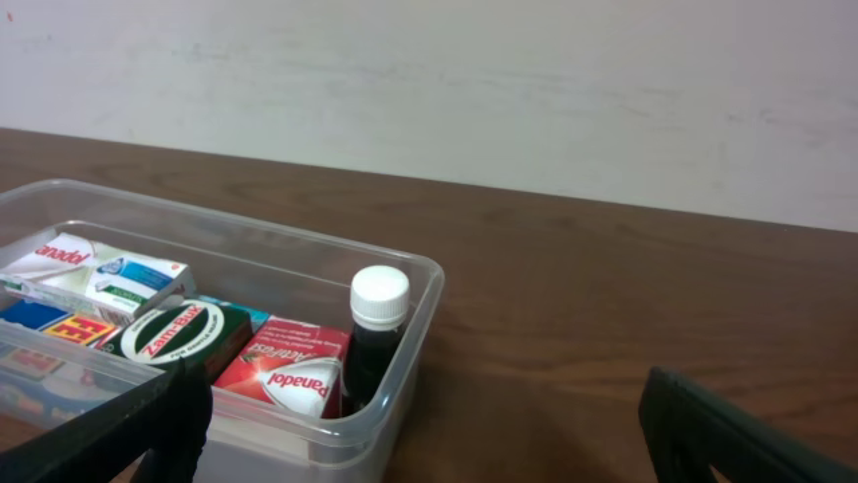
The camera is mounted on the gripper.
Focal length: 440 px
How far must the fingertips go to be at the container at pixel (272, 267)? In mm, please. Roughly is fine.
Roughly 241 millimeters

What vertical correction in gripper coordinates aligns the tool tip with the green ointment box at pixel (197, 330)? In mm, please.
Down: 87 millimeters

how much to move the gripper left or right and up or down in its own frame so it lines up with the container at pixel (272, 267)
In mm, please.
Left: 110 millimeters, down: 75 millimeters

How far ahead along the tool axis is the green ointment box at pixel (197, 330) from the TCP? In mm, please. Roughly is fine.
Roughly 141 millimeters

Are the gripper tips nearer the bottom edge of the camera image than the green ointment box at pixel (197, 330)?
Yes

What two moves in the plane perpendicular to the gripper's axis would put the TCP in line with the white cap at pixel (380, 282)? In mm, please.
Left: 23 millimeters, down: 37 millimeters

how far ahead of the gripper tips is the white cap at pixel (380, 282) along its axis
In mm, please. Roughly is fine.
Roughly 115 millimeters

